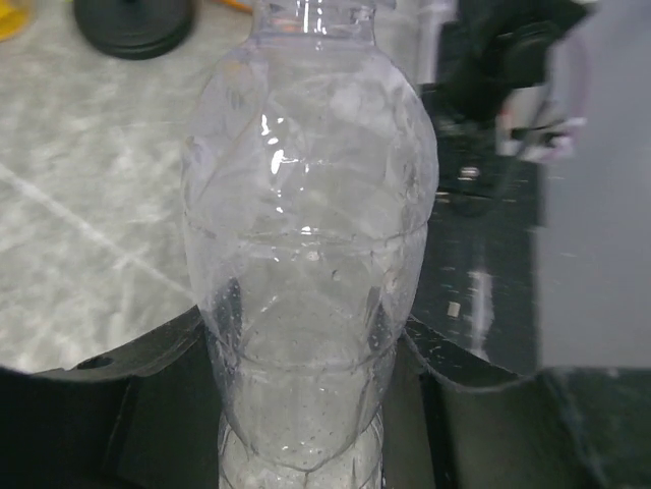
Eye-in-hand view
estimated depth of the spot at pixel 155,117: 35 cm
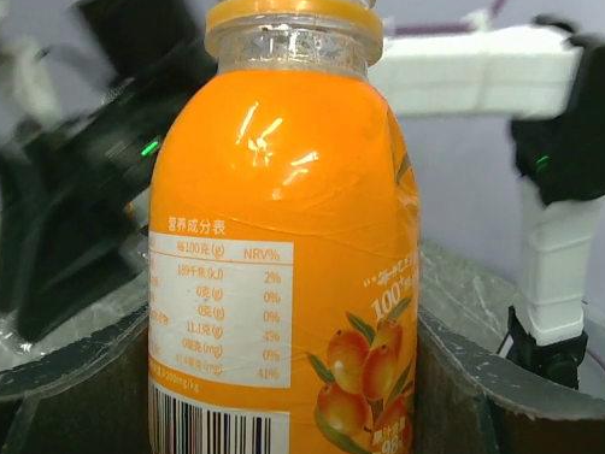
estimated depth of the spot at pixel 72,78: 74 cm
